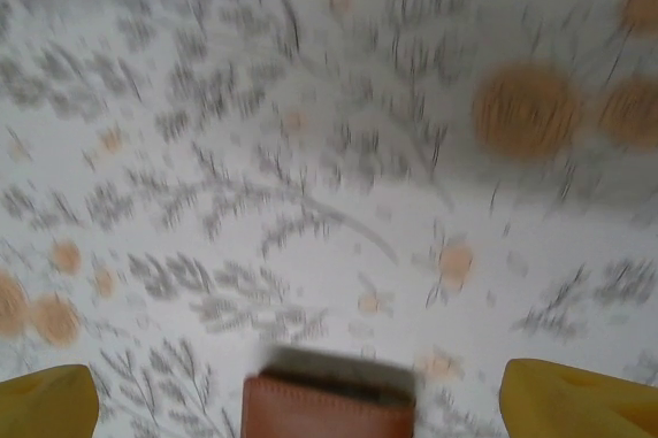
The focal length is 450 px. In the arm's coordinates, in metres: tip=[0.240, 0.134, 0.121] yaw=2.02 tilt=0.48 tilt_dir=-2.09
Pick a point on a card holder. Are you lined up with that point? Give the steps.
Card holder: pixel (314, 432)
Spot straight below the gripper: (366, 277)
Error right in the image ≈ -0.020 m
Error up in the image ≈ -0.065 m
Image right, in the arm's axes = (cos(yaw), sin(yaw)) = (cos(2.02), sin(2.02)) = (-0.434, 0.901)
Image up, in the arm's axes = (-sin(yaw), cos(yaw)) = (-0.901, -0.434)
Move = error right × image right + error up × image up = -0.020 × (-0.434, 0.901) + (-0.065) × (-0.901, -0.434) = (0.067, 0.010) m
Goal = tip + move = (0.240, 0.134) + (0.067, 0.010) = (0.307, 0.144) m
Distance to move = √(0.067² + 0.010²) = 0.068 m
Lined up (within 0.02 m)? 0.068 ≥ 0.02, so no
